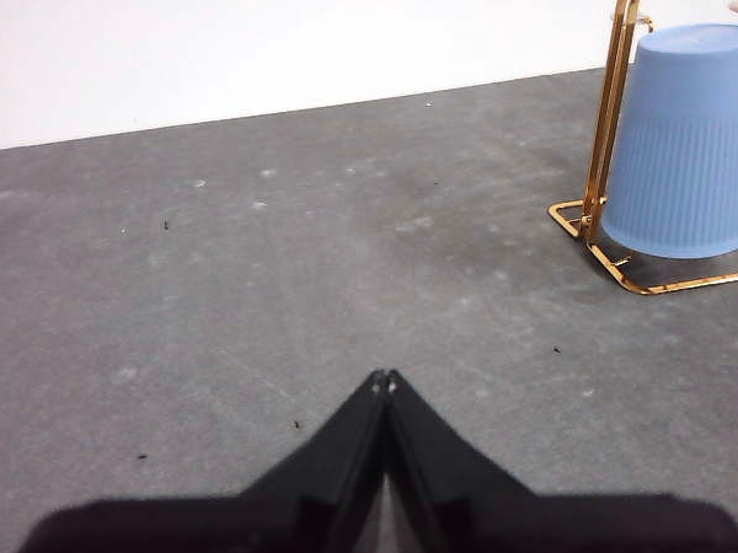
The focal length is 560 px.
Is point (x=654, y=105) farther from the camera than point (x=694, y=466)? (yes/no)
Yes.

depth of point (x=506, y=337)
32.5 cm.

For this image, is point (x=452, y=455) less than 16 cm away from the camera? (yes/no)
Yes.

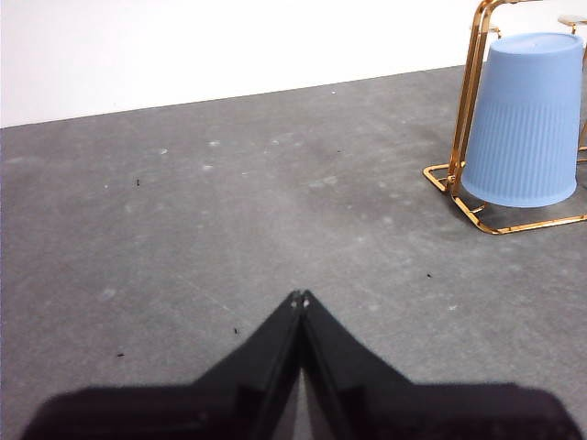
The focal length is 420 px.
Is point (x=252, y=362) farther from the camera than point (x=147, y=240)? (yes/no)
No.

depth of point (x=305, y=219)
38.9 cm.

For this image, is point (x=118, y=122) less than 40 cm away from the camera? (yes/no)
No.

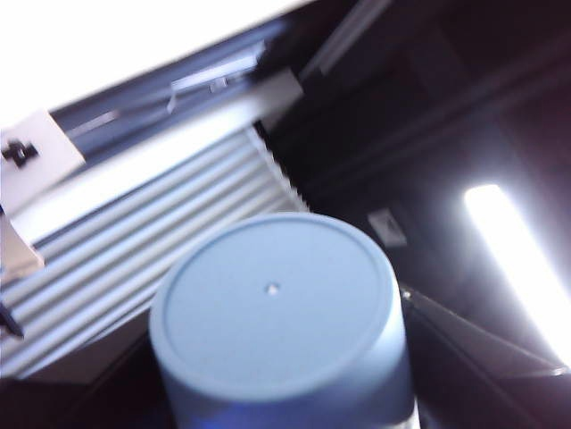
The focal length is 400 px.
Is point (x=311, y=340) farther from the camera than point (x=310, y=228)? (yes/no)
No.

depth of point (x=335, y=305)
7.2 cm.

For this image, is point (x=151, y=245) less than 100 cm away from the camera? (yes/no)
No.

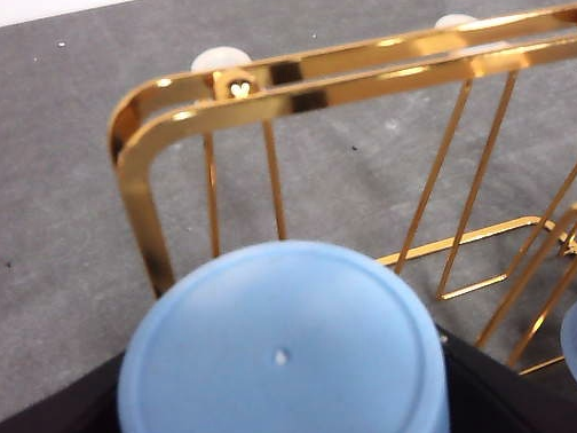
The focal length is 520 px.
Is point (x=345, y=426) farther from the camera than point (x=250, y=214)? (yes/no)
No.

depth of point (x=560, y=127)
40.1 cm.

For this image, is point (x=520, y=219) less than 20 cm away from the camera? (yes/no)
No.

